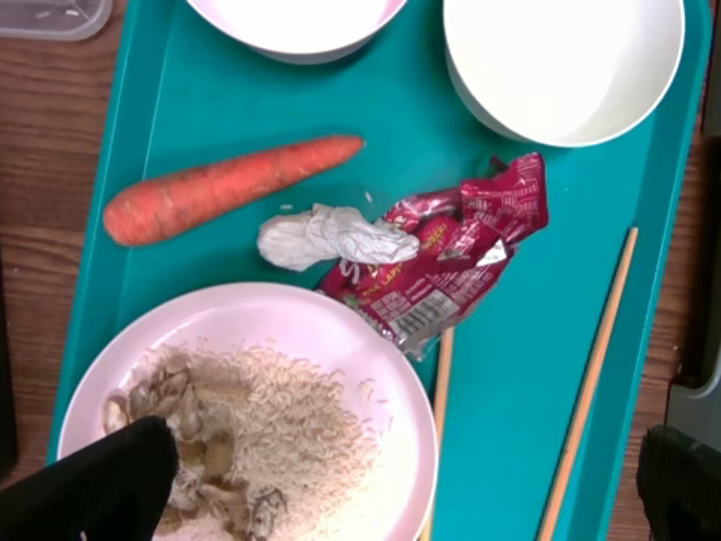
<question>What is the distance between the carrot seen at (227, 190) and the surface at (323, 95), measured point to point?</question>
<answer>approximately 73 millimetres</answer>
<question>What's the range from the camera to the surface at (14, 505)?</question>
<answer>approximately 65 millimetres</answer>
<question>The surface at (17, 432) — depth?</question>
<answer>approximately 270 millimetres</answer>
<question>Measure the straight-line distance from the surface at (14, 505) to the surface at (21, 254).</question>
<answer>approximately 241 millimetres</answer>
